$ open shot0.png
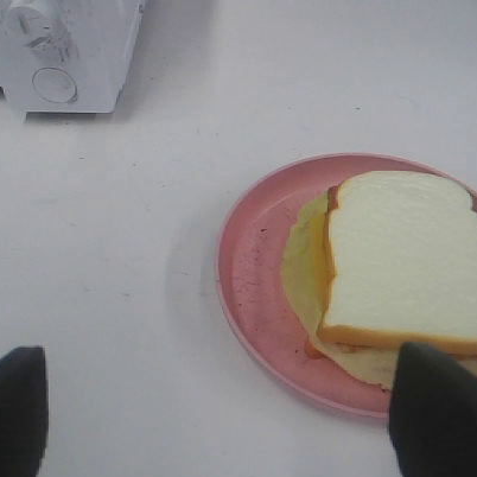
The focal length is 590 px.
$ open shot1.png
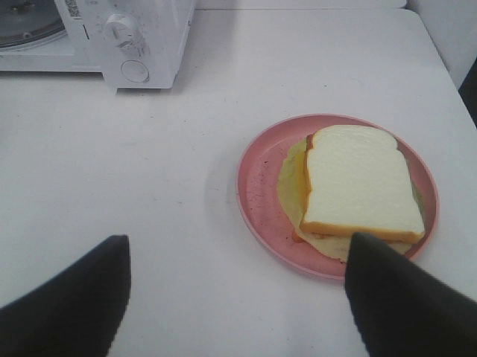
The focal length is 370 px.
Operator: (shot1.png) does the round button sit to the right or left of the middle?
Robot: left
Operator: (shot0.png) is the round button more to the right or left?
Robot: left
